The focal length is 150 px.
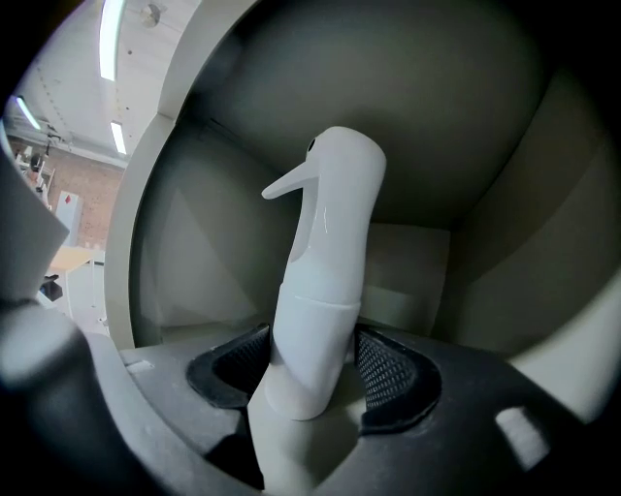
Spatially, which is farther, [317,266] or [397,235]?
[397,235]

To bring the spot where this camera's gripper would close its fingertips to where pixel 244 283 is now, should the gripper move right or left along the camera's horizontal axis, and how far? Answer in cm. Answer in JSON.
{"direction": "left", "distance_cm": 8.7}

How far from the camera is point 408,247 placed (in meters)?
0.286

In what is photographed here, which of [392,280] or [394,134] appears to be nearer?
[394,134]

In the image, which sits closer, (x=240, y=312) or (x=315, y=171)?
(x=315, y=171)

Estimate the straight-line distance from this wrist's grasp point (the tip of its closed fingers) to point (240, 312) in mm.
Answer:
133

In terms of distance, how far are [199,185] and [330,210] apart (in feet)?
0.508

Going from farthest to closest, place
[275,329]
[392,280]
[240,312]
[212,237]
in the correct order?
[392,280], [240,312], [212,237], [275,329]

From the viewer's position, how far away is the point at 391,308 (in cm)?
28.7

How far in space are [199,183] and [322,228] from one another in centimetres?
15.5

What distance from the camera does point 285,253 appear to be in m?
0.251

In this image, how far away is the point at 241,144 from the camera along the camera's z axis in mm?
151

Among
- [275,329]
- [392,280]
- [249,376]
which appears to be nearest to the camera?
[249,376]

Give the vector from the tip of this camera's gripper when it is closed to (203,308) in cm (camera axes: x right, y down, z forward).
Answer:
(-12.5, 2.0, 4.3)

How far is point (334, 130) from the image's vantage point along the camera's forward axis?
0.073 m

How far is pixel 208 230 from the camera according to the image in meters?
0.150

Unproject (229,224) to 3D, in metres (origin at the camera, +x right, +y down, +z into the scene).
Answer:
(-0.102, -0.031, 0.169)

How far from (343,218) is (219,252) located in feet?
0.518

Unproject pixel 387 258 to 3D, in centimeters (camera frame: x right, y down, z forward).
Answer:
(17.5, 2.0, 30.9)

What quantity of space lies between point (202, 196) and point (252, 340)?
15.8 centimetres

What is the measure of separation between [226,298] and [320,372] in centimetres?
15.7

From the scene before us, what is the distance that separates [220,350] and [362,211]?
0.316ft

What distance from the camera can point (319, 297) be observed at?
0.071 m

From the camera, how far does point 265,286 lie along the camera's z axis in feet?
0.733

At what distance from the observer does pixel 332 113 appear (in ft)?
0.295

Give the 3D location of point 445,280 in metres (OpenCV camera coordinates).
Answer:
(0.274, 0.064, 0.230)

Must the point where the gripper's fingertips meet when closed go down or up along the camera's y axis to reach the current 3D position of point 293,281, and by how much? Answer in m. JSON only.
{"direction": "up", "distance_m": 0.035}
